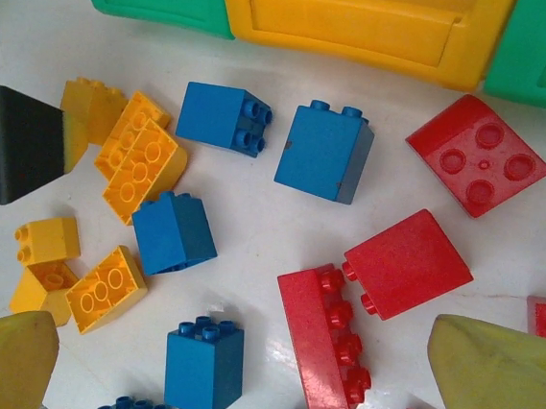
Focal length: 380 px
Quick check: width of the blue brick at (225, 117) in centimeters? 3.1 cm
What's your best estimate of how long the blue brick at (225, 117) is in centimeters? 4.8 cm
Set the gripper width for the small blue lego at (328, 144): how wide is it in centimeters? 3.9 cm
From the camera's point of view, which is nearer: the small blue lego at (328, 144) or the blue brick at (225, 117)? the small blue lego
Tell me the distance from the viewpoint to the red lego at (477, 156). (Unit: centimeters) 15.3 cm
